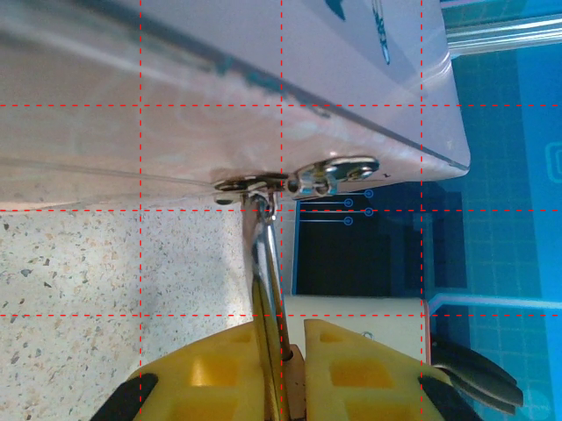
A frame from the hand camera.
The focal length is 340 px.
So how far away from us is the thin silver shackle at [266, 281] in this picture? Approx. 64 millimetres.
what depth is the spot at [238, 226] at Approx. 365 millimetres.
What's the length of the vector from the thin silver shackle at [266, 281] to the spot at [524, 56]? Approx. 813 millimetres.
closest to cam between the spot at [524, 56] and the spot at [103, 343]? The spot at [103, 343].
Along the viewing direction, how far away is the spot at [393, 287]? Approx. 618 millimetres.
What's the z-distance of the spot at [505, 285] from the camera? Approx. 572 millimetres.
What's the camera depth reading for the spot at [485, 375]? Approx. 440 millimetres.
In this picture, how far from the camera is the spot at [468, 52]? Approx. 675 millimetres.
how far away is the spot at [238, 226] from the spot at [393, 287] Approx. 376 millimetres.
